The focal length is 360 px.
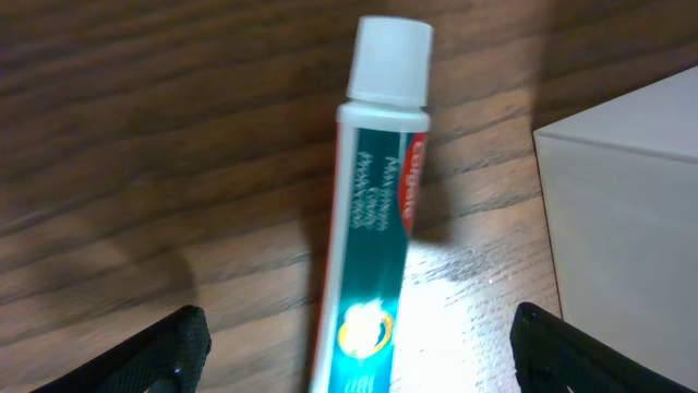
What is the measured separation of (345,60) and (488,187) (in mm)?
57

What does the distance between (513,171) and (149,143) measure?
103 mm

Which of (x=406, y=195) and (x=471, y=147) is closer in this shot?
(x=406, y=195)

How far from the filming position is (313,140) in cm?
9.6

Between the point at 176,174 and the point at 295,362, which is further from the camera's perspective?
the point at 295,362

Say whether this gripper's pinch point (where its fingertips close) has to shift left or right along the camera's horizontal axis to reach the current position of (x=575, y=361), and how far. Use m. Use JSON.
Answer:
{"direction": "right", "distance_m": 0.045}

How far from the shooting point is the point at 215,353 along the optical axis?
0.356ft

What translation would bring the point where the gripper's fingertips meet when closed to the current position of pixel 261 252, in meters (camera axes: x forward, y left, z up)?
(0.007, 0.025, 0.018)

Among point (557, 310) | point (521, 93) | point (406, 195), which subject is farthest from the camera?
point (557, 310)

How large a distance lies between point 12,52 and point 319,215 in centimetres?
8.0

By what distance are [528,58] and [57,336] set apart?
15.4 centimetres

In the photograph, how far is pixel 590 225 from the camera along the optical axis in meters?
0.099

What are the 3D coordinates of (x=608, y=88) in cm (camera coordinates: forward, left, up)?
(10.7, -7.8, 3.3)

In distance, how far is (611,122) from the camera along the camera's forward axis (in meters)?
0.092

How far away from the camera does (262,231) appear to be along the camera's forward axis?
3.95 inches

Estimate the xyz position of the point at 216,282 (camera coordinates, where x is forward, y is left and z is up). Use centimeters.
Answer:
(10.2, 3.9, -2.5)

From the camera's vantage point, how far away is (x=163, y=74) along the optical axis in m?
0.085

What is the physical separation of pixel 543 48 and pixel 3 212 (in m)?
0.149

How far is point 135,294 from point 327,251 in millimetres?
55

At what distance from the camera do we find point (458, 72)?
0.098m

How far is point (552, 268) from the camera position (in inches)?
4.88

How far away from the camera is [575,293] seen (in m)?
0.118

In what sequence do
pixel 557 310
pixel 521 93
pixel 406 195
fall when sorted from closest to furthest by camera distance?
pixel 406 195, pixel 521 93, pixel 557 310

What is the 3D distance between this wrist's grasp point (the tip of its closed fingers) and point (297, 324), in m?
0.024

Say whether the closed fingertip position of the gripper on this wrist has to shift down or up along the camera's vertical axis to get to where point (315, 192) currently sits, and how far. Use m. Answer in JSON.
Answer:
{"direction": "up", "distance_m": 0.035}

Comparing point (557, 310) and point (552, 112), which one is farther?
point (557, 310)

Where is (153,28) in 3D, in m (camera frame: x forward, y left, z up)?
(0.082, 0.046, 0.039)
